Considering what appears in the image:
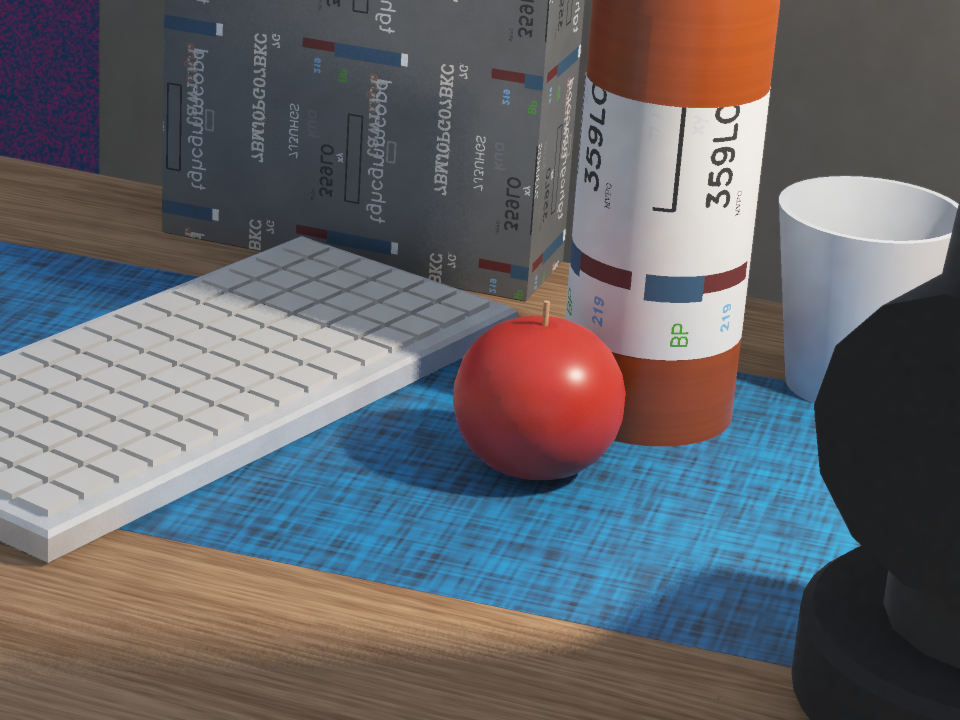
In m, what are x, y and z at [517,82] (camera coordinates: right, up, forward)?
(0.017, 0.128, 1.137)

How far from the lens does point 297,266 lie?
45.46 inches

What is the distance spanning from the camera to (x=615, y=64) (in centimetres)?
98.5

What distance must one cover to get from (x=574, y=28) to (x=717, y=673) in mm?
398

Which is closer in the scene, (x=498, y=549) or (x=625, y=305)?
(x=498, y=549)

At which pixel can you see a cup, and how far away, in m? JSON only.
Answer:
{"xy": [851, 266], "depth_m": 1.048}

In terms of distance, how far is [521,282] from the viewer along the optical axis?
1.174 metres

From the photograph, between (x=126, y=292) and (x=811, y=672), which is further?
(x=126, y=292)

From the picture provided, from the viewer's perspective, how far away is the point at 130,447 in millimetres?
970

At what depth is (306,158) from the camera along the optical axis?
3.896ft

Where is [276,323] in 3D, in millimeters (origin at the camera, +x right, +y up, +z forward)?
(-90, 16, 1092)

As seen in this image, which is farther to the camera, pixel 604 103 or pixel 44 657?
pixel 604 103

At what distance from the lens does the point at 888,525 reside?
799 mm

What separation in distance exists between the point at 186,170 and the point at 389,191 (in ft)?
0.351

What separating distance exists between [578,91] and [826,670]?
0.774 metres

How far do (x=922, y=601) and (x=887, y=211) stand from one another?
12.94 inches

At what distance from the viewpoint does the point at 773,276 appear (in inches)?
61.04

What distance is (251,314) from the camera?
3.606 ft
